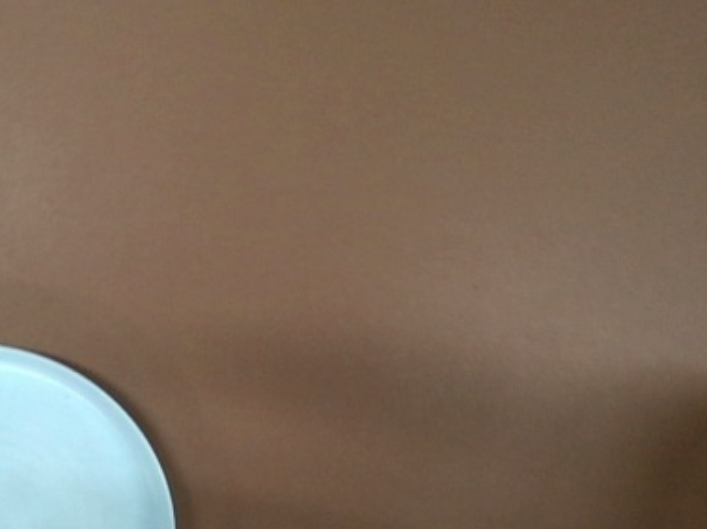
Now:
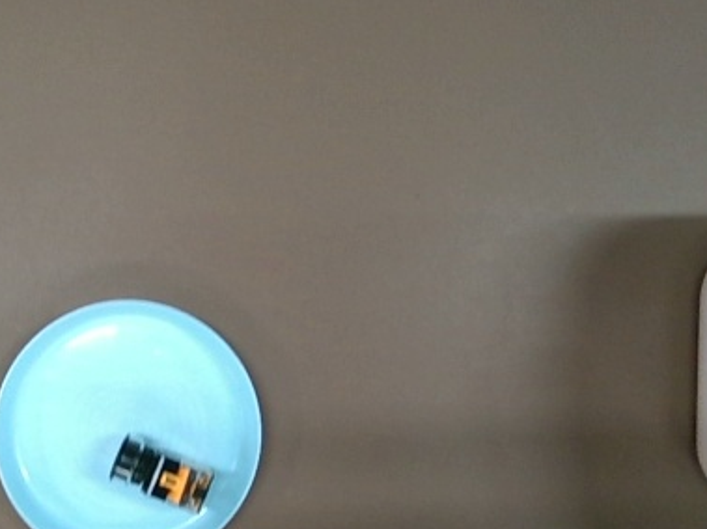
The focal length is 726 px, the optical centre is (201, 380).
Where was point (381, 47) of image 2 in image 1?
[482, 53]
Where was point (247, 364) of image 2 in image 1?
[176, 466]
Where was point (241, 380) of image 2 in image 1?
[161, 494]
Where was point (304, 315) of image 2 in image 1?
[274, 417]
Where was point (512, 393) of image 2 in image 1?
out of view
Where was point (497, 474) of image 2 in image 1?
out of view
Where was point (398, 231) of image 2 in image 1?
[434, 329]
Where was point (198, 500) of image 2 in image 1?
out of view
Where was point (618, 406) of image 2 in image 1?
out of view
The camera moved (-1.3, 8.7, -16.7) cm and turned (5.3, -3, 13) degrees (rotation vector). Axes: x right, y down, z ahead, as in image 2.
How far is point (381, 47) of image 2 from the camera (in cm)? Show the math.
Match in image 1: (482, 53)
Lens distortion: small
Corrected for the turn = (482, 53) rotated by (-5.3, 3, -13) degrees = (442, 68)
Parallax in x = 442 - 381 = 61 px
Pixels from centre = 442 - 201 = 241 px
Depth = (focal length * move right - pixels from centre * move ahead) / parallax = (726 * (-1.3) - 241 * (-16.7)) / 61 = (-943.8 - (-4024.7)) / 61 = 3080.9 / 61 = 50.5 cm
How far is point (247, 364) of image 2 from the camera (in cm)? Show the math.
Match in image 1: (176, 466)
Lens distortion: small
Corrected for the turn = (176, 466) rotated by (-5.3, 3, -13) degrees = (242, 534)
Parallax in y = 534 - 364 = 170 px
Pixels from centre = 534 - 380 = 154 px
Depth = (focal length * move down - pixels from centre * move ahead) / parallax = (726 * 8.7 - 154 * (-16.7)) / 170 = (6316.2 - (-2571.8)) / 170 = 8888 / 170 = 52.3 cm
